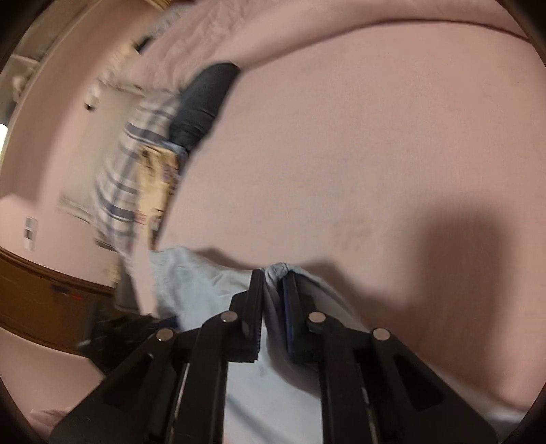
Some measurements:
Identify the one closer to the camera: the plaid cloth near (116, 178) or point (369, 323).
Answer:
point (369, 323)
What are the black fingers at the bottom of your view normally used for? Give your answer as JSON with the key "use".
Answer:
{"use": "gripping and holding objects"}
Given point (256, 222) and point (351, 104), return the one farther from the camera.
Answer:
point (256, 222)
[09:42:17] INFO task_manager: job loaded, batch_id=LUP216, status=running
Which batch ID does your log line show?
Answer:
LUP216
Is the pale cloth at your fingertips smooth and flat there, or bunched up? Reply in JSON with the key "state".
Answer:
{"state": "bunched up"}
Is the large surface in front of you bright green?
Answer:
No, the large surface is a pinkish colour.
